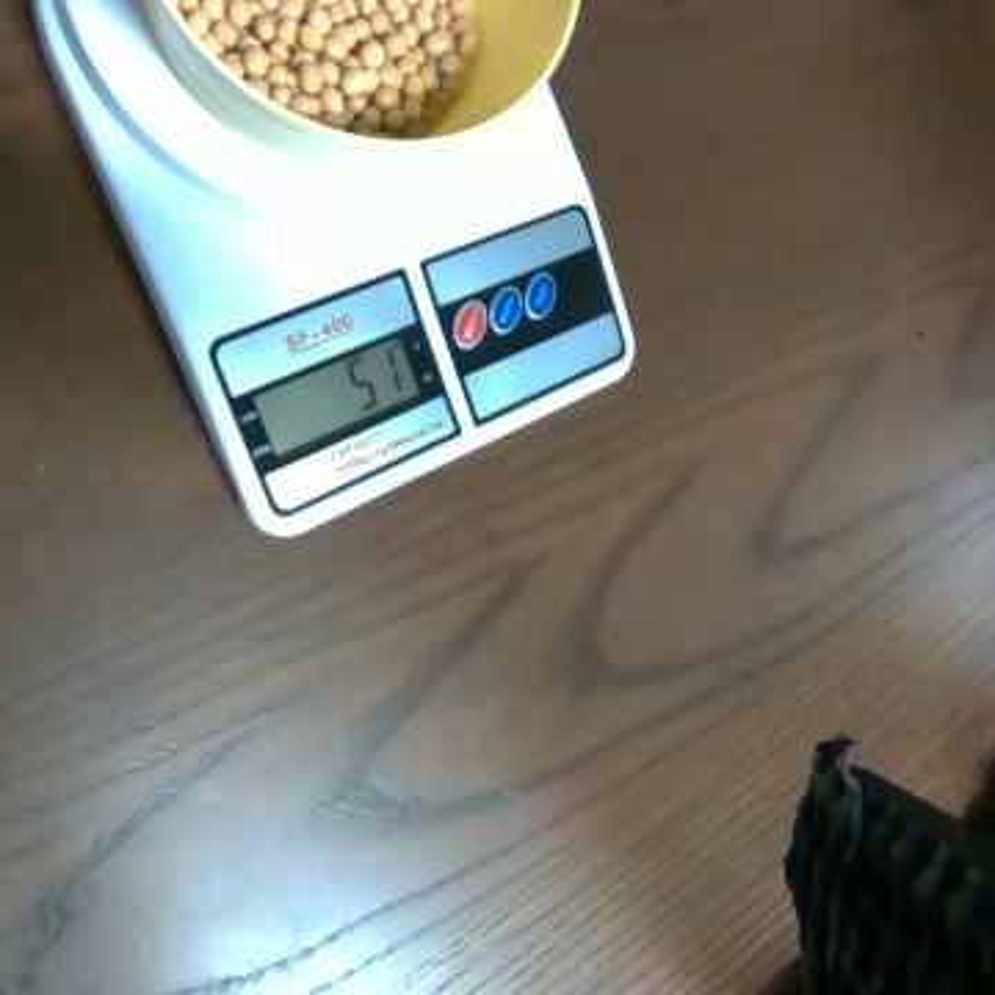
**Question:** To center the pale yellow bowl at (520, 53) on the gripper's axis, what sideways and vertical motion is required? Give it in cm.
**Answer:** Right by 3.8 centimeters, up by 7.4 centimeters

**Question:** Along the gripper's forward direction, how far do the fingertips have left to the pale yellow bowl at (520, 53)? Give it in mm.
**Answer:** 204 millimeters

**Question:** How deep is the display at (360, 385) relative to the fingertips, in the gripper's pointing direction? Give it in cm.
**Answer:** 19.1 centimeters

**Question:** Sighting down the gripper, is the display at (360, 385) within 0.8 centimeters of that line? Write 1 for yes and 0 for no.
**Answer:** 0

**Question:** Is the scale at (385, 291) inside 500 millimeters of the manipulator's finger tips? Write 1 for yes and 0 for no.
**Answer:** 1

